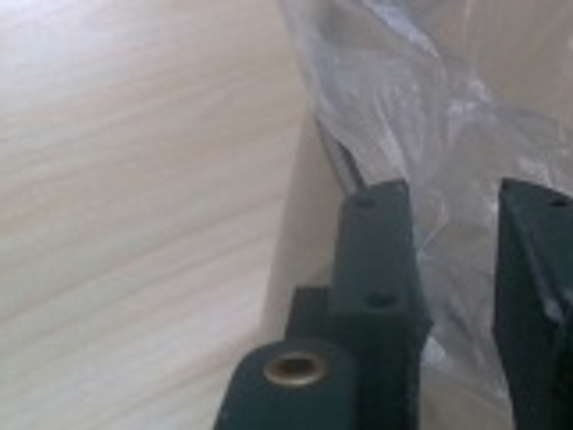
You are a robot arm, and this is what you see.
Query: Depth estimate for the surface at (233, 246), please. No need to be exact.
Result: About 0.30 metres.
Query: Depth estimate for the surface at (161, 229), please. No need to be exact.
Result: About 0.30 metres.
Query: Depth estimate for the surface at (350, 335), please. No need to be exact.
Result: About 0.08 metres.
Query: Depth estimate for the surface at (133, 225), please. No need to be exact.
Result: About 0.30 metres.
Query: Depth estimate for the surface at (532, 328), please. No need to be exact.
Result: About 0.08 metres.
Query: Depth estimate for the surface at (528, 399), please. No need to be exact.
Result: About 0.08 metres.
